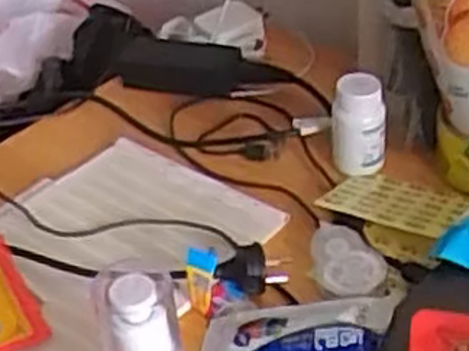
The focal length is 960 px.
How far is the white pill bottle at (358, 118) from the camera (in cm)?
75.1
